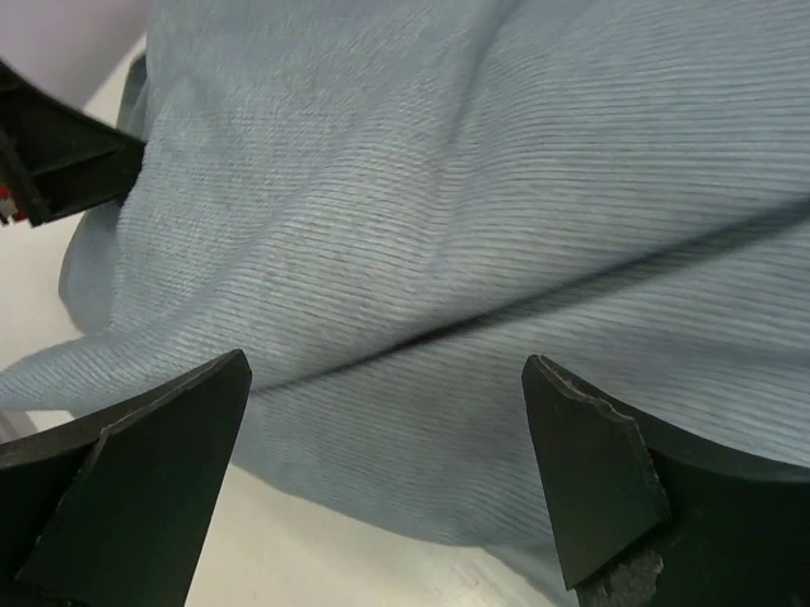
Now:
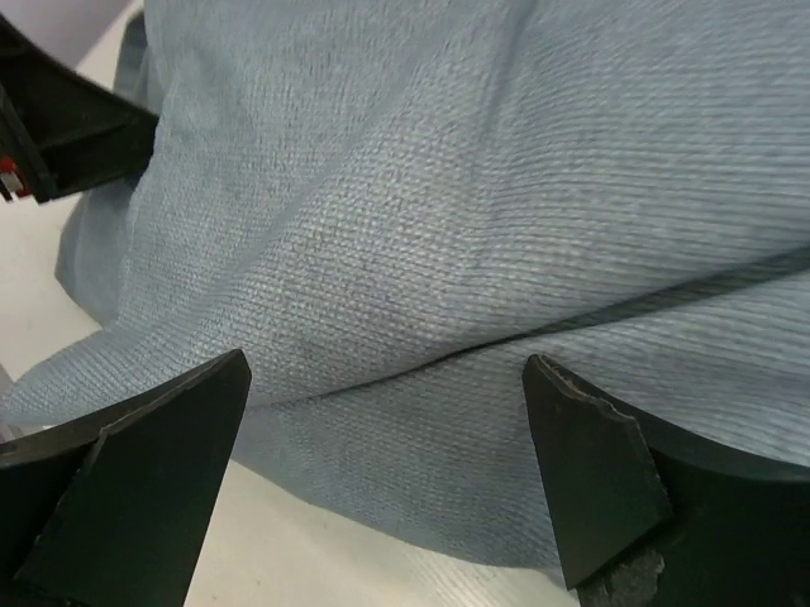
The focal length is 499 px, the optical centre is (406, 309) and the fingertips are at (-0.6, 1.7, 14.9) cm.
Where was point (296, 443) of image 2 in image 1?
[273, 438]
